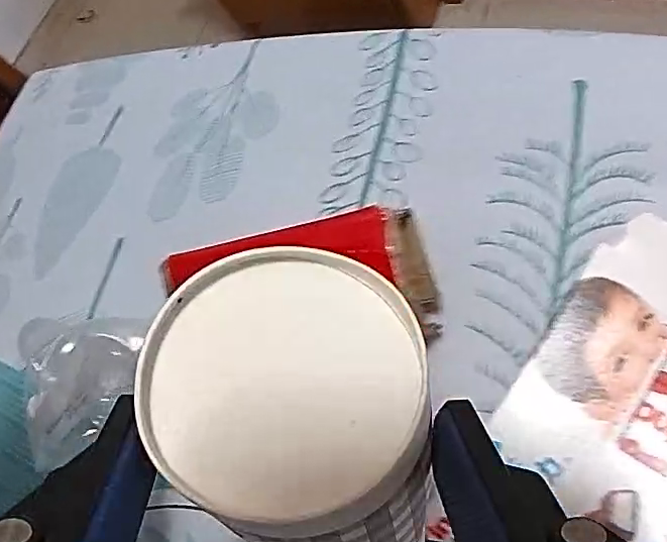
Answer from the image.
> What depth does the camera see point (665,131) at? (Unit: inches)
8.7 in
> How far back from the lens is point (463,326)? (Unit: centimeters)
22.3 cm
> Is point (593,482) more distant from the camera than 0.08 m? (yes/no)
yes
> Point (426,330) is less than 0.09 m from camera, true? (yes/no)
no
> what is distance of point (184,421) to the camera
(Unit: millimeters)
103 mm
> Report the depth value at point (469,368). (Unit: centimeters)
21.5 cm
